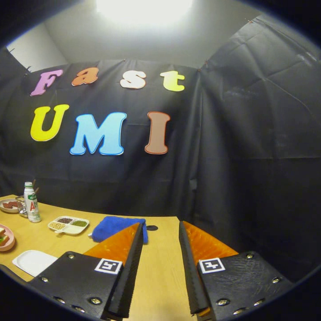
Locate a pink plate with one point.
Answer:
[8, 244]

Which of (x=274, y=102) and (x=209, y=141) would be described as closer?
(x=274, y=102)

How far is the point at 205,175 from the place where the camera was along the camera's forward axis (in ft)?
2.716

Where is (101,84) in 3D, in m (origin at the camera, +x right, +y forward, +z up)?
(-0.461, 0.918, 0.674)

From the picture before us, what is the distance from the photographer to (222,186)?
725mm

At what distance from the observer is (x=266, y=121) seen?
528mm

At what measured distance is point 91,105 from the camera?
0.875 m

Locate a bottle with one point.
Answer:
(31, 203)

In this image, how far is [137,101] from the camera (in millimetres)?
939

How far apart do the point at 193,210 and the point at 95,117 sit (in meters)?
0.959

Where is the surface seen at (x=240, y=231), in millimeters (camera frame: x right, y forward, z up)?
(400, 572, -404)

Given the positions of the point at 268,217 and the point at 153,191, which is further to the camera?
the point at 153,191

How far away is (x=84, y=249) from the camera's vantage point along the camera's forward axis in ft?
1.114

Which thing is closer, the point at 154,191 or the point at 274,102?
the point at 274,102

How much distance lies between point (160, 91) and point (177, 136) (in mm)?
430

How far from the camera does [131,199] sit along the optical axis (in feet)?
2.717

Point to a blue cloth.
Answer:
[117,226]

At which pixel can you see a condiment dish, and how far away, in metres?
[69, 225], 0.452 metres

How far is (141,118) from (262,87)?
77.2cm

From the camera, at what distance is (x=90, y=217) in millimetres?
602

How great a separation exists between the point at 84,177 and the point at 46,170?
0.992 feet
